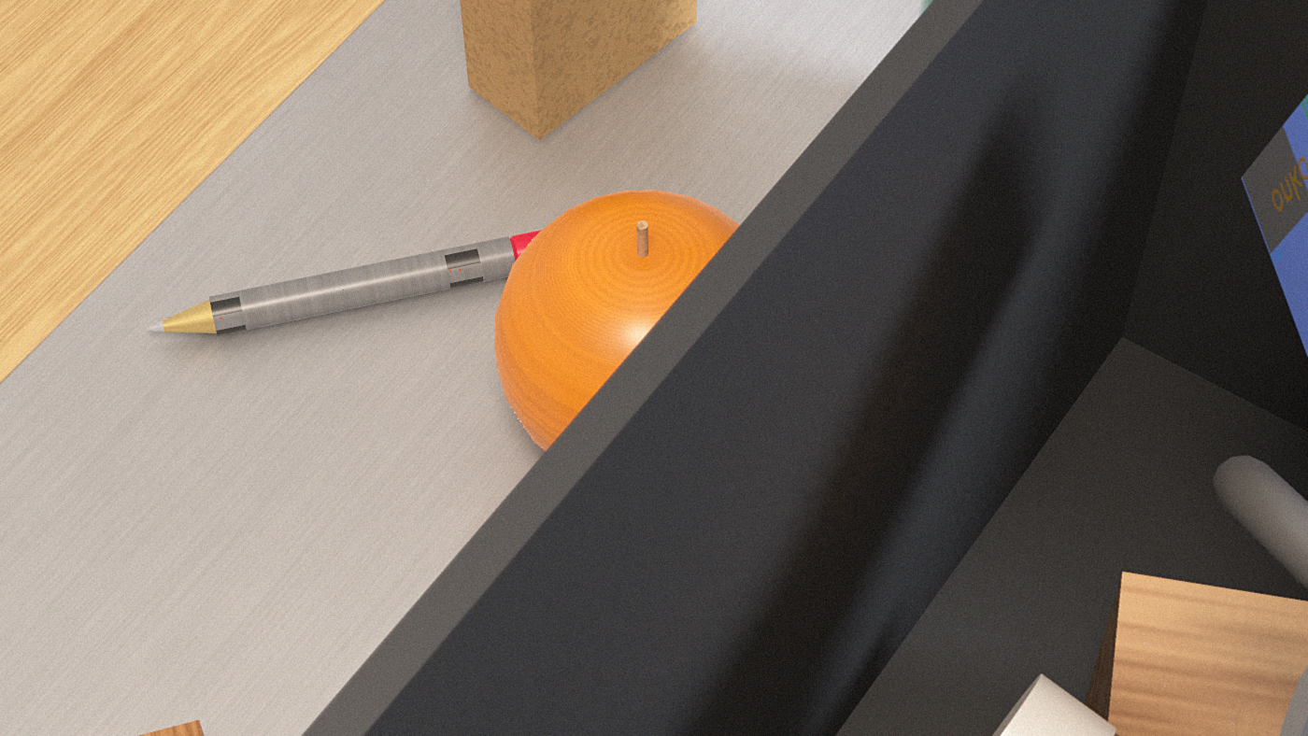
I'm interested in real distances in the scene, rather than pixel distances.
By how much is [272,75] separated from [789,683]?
1.152 m

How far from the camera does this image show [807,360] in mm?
392

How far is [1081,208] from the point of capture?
1.660ft

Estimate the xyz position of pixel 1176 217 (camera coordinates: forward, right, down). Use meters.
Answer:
(0.568, 0.122, -0.035)

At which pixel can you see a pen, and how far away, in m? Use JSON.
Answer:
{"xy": [349, 288], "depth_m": 0.614}

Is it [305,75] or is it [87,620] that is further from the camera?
[305,75]

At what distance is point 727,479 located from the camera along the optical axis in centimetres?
38.6

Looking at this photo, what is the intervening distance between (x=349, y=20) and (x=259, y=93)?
3.33 inches

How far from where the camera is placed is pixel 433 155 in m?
0.652

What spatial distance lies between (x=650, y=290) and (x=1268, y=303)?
0.147 metres

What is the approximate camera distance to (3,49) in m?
1.591

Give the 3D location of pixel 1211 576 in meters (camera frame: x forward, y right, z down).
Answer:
(0.570, 0.131, 0.049)

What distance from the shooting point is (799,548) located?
1.454 feet

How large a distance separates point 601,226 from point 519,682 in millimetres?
222

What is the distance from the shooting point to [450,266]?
61.8 cm

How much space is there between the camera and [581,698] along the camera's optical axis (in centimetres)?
37.5

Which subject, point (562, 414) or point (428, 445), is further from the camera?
point (428, 445)

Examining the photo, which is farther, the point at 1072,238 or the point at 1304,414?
the point at 1304,414
